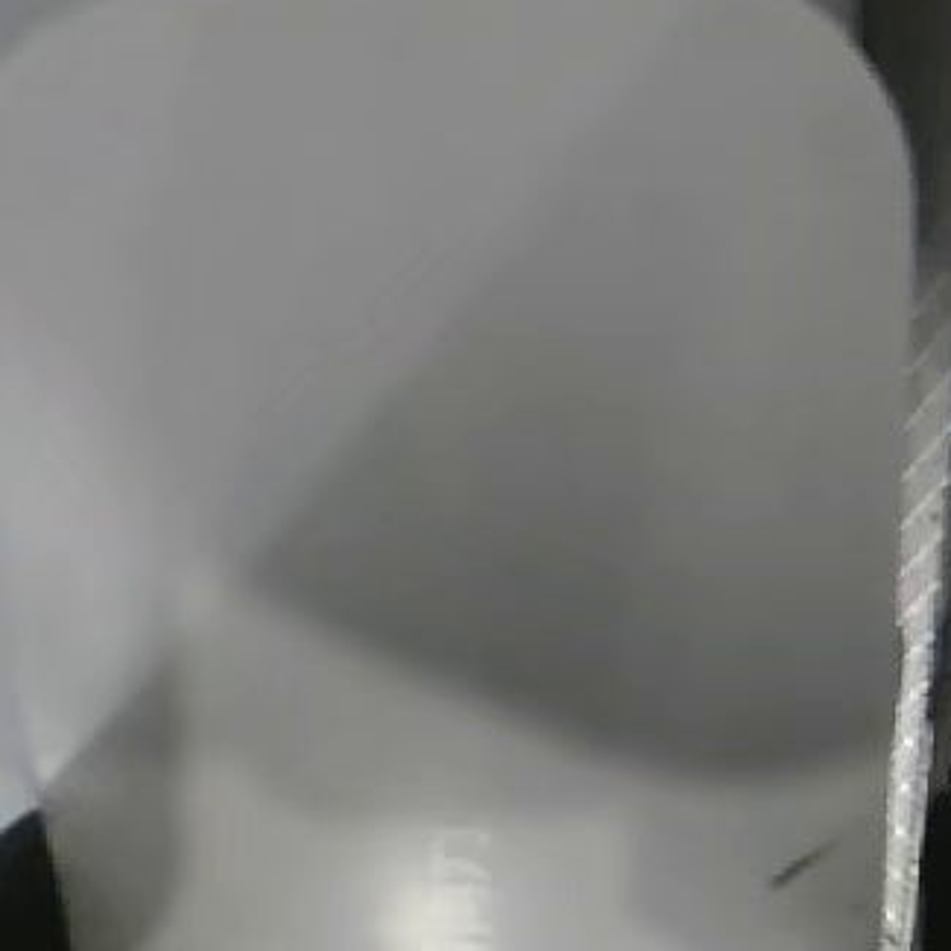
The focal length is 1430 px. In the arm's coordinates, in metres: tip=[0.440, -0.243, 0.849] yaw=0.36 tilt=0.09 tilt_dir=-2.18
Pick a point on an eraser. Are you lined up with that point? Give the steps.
Eraser: pixel (457, 677)
Spot straight below the gripper: (508, 894)
Gap right in the picture ≈ -0.003 m
Gap up in the picture ≈ 0.025 m
Picture right, in the arm's axes = (cos(yaw), sin(yaw)) = (cos(0.36), sin(0.36)) = (0.936, 0.352)
Picture up, in the arm's axes = (-sin(yaw), cos(yaw)) = (-0.352, 0.936)
Move = gap right × picture right + gap up × picture up = -0.003 × (0.936, 0.352) + 0.025 × (-0.352, 0.936) = (-0.012, 0.022) m
New position = tip + move = (0.440, -0.243) + (-0.012, 0.022) = (0.428, -0.221) m
Distance to move = √((-0.012)² + 0.022²) = 0.025 m
Lined up (within 0.02 m)? 0.025 ≥ 0.02, so no
